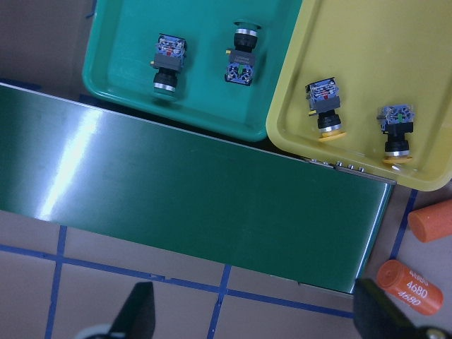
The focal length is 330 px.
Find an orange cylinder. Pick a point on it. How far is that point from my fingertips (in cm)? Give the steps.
Where the fingertips would meet: pixel (251, 287), depth ≈ 16.0 cm
Orange cylinder: pixel (396, 278), depth ≈ 46.0 cm
Ahead = object depth - fingertip depth = 46.0 - 16.0 = 30.0 cm
Right of the fingertips ≈ 22.6 cm
Down from the fingertips ≈ 9.6 cm
Straight-line distance = sqrt(ahead^2 + right^2 + down^2) = sqrt(30.0^2 + 22.6^2 + 9.6^2) = 38.8 cm
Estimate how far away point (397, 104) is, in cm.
45.1
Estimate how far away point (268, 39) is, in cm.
43.5
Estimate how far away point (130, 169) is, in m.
0.389
